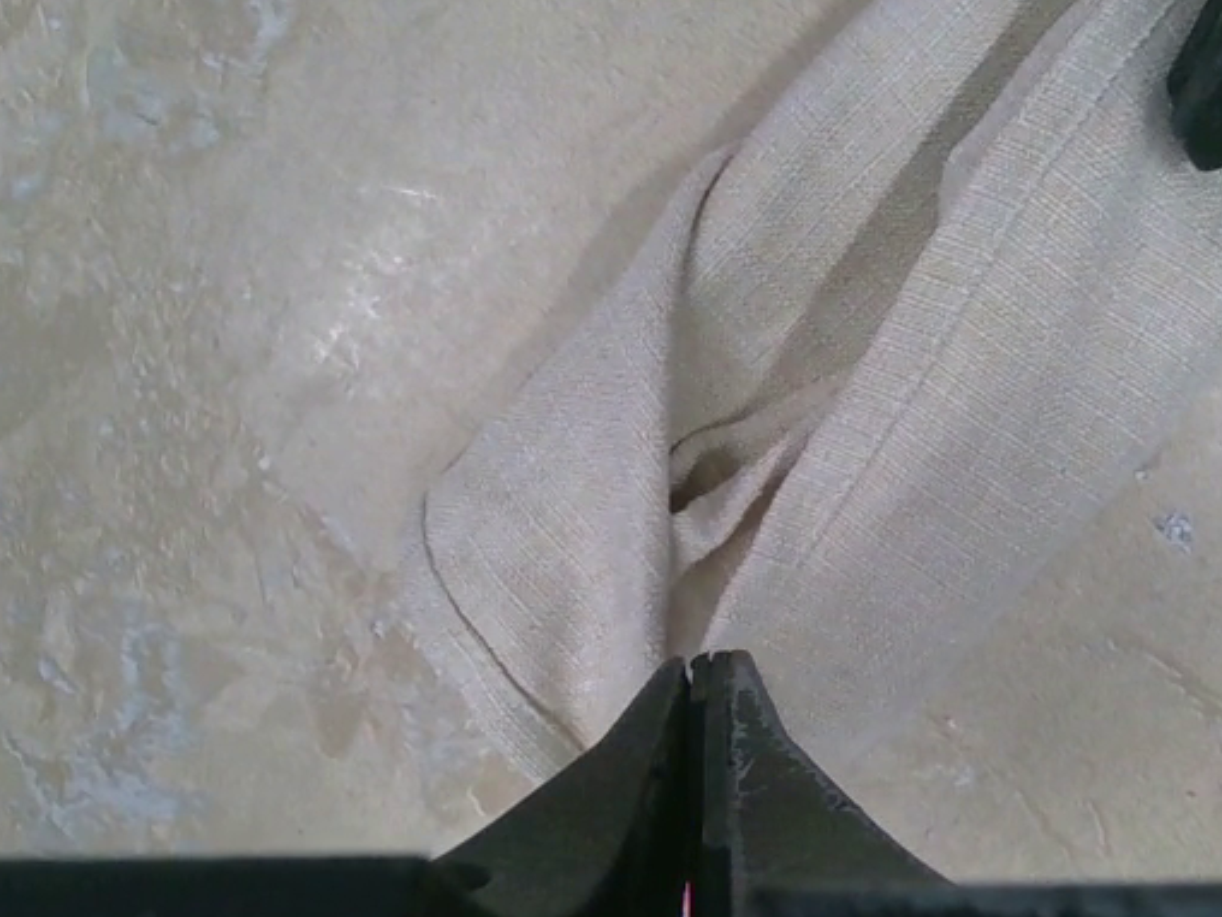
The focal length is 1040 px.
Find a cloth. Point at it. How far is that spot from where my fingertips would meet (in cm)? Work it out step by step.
Where the fingertips would meet: pixel (709, 673), depth ≈ 14.8 cm
Cloth: pixel (893, 355), depth ≈ 16.5 cm
Ahead = object depth − fingertip depth = 16.5 − 14.8 = 1.7 cm
Right of the fingertips ≈ 2.8 cm
Down from the fingertips ≈ -4.8 cm
Straight-line distance = √(ahead² + right² + down²) = √(1.7² + 2.8² + (-4.8)²) = 5.8 cm
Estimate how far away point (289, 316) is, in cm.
19.3
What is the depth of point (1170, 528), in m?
0.20
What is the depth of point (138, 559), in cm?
20.7
